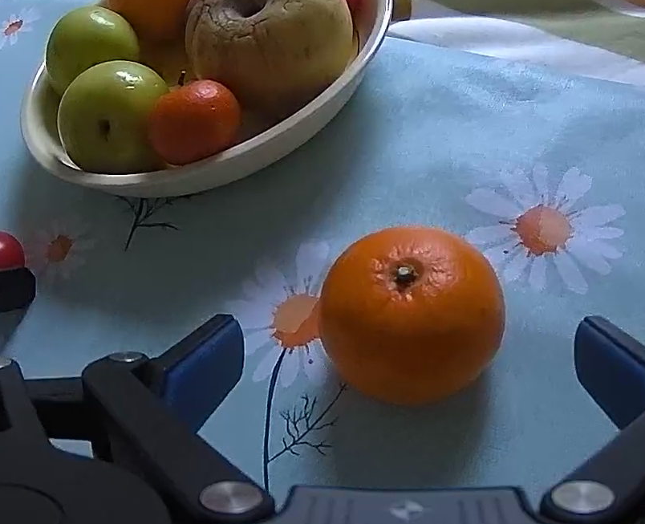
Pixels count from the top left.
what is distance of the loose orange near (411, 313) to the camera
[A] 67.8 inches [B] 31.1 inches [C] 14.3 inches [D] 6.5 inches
[D]
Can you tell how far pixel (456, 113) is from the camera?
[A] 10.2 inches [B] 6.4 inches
[A]
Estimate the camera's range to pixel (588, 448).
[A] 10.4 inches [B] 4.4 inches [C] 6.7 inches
[C]
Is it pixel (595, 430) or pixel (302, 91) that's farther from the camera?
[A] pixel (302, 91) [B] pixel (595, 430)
[A]
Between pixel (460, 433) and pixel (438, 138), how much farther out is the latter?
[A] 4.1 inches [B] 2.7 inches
[B]
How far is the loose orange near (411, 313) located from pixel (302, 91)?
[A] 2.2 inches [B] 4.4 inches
[B]
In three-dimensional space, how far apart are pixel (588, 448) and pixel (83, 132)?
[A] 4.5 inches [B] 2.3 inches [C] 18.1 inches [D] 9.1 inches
[D]
